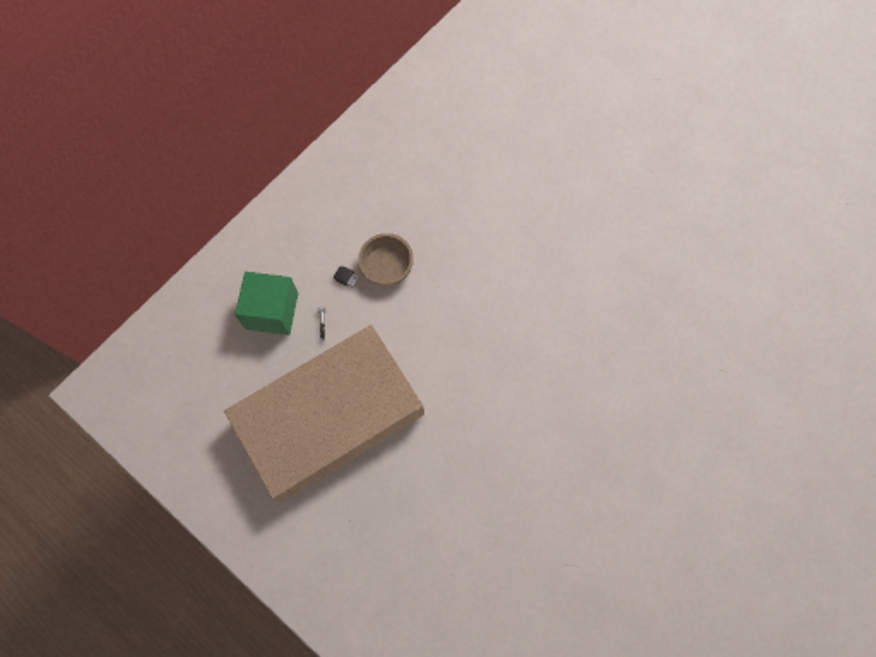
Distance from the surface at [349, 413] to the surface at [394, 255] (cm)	21.7 cm
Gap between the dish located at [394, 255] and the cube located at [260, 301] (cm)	8.0 cm
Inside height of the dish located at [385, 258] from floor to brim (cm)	2.1 cm
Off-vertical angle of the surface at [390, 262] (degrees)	90 deg
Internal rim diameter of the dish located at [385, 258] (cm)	5.8 cm
